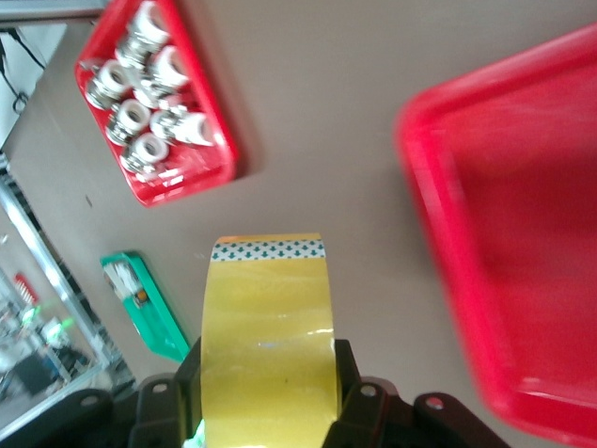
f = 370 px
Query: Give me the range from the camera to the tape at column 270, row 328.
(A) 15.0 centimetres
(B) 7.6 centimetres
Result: (A)
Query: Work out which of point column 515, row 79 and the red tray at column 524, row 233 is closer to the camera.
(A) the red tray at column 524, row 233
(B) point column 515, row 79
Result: (B)
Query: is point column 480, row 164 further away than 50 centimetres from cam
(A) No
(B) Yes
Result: (A)
